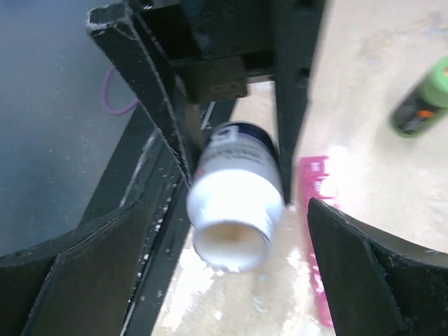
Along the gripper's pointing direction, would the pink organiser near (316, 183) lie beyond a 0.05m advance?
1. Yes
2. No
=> 1
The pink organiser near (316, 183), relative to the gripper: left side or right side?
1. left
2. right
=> 2
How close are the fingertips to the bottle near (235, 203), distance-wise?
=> 0.023m.
